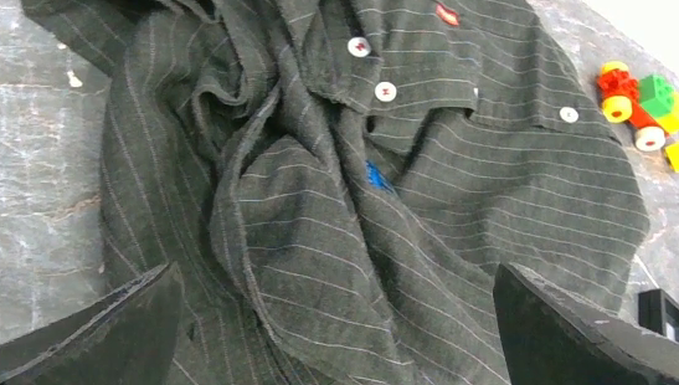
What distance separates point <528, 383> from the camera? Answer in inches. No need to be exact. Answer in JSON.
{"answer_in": 5}

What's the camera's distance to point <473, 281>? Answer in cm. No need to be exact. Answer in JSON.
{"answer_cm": 28}

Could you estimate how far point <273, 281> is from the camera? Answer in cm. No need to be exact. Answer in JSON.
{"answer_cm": 21}

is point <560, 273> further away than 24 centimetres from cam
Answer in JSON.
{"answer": true}

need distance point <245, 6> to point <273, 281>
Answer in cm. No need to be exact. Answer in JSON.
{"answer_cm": 14}

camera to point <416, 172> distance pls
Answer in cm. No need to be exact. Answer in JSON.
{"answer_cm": 33}

